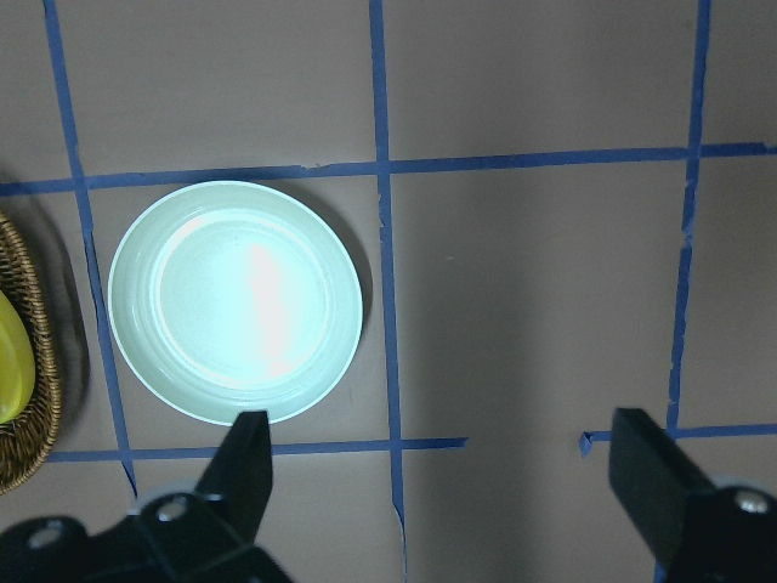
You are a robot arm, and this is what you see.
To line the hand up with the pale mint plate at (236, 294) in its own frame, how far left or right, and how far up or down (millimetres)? The alignment correction needed for the pale mint plate at (236, 294) in the gripper's frame is 148 millimetres to the left and 27 millimetres down.
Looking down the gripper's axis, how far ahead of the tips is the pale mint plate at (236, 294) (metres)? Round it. The pale mint plate at (236, 294) is 0.29 metres ahead.
